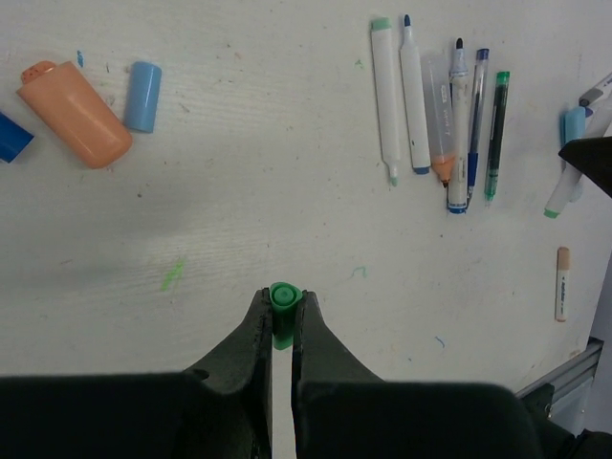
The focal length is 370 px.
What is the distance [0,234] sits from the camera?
6.22 inches

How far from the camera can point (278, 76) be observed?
0.212 metres

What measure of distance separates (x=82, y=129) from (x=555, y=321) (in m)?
0.617

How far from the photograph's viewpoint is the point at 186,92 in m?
0.187

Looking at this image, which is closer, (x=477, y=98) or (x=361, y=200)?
(x=361, y=200)

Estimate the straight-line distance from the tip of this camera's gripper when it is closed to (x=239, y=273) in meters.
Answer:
0.088

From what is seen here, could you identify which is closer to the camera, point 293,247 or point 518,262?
point 293,247

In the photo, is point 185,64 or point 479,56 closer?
point 185,64

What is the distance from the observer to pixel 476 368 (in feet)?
1.433

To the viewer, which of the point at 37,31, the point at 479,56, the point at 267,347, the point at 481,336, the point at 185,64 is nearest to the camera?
the point at 267,347

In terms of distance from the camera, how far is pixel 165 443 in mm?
30

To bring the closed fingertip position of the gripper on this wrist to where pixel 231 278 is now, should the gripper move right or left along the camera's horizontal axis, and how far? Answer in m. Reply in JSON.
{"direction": "left", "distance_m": 0.040}

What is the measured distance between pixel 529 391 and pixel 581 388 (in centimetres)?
22.9

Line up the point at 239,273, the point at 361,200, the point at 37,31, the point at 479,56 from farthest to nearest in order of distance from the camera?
the point at 479,56
the point at 361,200
the point at 239,273
the point at 37,31

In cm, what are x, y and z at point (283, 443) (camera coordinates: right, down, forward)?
(-0.4, 3.2, 5.7)

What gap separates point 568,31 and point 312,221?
352 millimetres

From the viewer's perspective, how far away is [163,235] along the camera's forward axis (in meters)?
0.197

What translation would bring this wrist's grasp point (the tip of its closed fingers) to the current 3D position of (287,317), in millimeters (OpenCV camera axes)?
(1, 1, -38)

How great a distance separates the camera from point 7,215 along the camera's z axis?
158 mm

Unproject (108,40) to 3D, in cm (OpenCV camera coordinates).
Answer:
(-9.0, -8.5, 16.3)

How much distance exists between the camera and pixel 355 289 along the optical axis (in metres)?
0.289

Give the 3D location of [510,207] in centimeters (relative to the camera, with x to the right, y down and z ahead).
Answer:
(20.9, -2.6, 39.1)

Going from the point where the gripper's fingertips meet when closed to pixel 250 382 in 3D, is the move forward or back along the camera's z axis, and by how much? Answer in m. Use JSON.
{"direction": "back", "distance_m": 0.085}

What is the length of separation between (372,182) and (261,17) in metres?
0.129

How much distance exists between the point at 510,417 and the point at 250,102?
0.202 m

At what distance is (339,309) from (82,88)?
0.212 meters

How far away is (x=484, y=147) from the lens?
34.0 centimetres
